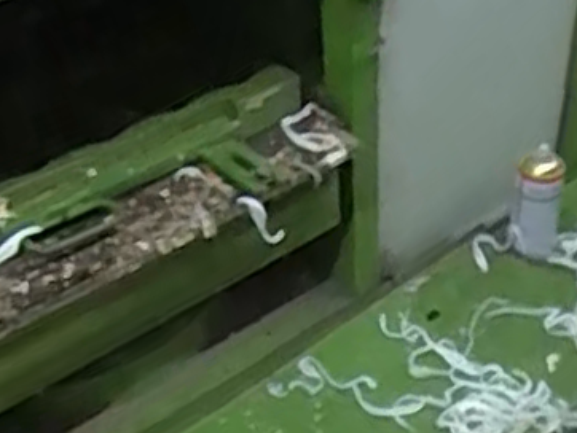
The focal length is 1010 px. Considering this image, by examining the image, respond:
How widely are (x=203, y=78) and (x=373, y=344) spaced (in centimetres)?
40.7

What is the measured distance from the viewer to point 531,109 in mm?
1616

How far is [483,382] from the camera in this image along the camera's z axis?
124.6 centimetres

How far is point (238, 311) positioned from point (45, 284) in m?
0.39

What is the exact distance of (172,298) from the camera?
1.13 metres

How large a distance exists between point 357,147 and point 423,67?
1.001 feet

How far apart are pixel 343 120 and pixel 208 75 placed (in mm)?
178

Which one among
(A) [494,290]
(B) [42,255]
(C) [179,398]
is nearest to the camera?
(B) [42,255]

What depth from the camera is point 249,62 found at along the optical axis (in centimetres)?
127.3

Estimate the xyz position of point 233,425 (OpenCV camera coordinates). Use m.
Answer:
(-0.067, 0.256, 1.229)

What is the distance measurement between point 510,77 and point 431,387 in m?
0.56

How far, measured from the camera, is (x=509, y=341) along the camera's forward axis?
1.32m

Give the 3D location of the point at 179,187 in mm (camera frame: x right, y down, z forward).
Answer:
(-118, -32, 1098)

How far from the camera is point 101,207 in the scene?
105.6 centimetres

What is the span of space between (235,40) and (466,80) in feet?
1.44

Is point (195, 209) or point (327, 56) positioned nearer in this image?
point (195, 209)

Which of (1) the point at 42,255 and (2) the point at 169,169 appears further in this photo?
(2) the point at 169,169

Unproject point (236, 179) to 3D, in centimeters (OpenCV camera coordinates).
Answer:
(-5.6, -4.1, 110.5)

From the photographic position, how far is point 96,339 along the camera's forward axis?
3.501ft

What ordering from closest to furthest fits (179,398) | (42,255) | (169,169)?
(42,255) → (169,169) → (179,398)

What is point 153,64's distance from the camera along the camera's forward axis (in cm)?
123.4

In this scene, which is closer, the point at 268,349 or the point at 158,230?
the point at 158,230

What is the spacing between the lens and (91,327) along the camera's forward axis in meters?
1.05
